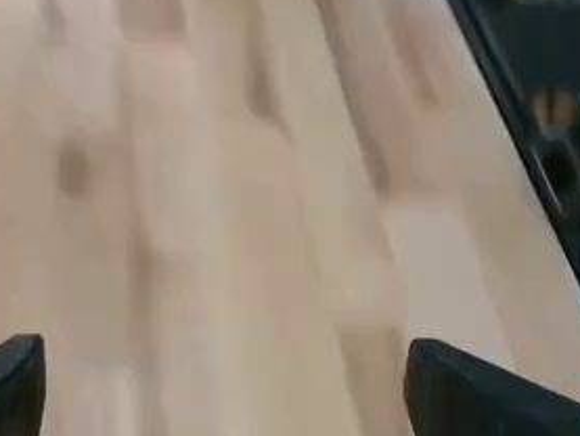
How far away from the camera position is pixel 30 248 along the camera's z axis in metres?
0.311

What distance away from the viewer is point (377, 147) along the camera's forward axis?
0.394 m

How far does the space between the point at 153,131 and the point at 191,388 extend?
140mm

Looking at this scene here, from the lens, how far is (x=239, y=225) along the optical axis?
13.70 inches

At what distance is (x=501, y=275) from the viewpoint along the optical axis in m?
0.365

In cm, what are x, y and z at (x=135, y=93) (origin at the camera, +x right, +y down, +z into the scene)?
(-8.6, -6.9, 36.9)

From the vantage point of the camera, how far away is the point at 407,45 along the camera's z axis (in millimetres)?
445

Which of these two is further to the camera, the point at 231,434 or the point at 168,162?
the point at 168,162

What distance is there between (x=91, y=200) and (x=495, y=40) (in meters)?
0.283

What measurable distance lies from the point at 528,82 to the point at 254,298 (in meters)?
0.236

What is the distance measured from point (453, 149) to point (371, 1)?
123mm

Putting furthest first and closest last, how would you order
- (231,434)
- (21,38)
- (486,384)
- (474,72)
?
(474,72) > (21,38) > (231,434) > (486,384)

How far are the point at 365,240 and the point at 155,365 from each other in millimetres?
129

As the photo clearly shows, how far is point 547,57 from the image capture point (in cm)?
46.5

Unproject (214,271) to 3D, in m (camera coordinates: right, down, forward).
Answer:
(-0.038, 0.026, 0.332)

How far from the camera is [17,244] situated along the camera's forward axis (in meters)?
0.311

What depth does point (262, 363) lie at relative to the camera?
0.313m

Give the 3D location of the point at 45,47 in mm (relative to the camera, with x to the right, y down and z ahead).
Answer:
(-139, -97, 373)

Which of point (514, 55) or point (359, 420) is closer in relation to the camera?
point (359, 420)

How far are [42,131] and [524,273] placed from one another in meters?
0.257

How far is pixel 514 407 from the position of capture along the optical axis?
0.084 m

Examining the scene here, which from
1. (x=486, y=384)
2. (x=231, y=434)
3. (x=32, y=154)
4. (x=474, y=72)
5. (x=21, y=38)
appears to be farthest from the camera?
(x=474, y=72)

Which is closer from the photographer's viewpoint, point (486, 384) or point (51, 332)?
point (486, 384)
